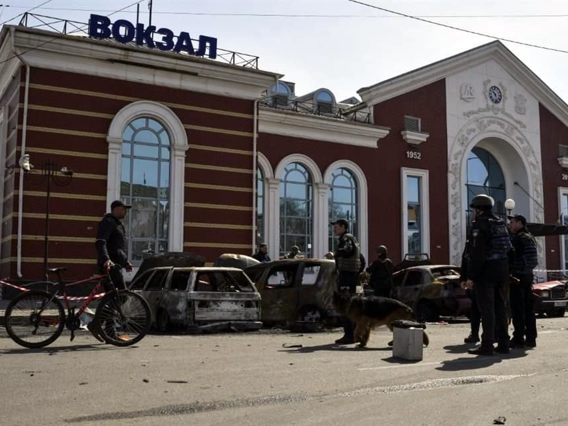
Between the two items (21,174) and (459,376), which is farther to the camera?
(21,174)

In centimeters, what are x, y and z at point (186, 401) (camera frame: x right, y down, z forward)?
(-76, 148, 548)

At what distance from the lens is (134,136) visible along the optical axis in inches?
816

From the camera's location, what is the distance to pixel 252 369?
7226mm

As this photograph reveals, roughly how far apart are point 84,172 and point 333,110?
1128cm

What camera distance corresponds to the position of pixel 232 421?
4.84m

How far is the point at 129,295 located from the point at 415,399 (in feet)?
15.8

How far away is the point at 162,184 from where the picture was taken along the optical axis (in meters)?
21.0

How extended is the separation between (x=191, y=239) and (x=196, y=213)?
0.80 metres

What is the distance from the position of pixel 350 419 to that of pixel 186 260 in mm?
12643

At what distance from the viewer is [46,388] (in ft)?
19.7

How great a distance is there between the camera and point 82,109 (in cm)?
1976

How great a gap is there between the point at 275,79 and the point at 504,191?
49.7 ft

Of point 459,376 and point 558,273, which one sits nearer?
point 459,376

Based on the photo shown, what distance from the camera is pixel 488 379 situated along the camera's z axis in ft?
21.7

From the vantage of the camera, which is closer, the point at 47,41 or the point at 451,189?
the point at 47,41

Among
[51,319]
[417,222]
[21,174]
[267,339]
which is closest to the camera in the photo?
[51,319]

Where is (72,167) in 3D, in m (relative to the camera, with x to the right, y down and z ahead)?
(-5.89, -1.27, 19.53)

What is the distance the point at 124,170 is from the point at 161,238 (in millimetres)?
2302

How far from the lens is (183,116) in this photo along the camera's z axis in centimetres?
2120

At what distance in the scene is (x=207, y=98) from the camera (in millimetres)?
21592

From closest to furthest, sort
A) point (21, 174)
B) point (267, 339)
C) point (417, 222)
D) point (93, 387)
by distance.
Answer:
point (93, 387) → point (267, 339) → point (21, 174) → point (417, 222)

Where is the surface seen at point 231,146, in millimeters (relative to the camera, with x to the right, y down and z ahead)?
(-1647, -2097, 21845)
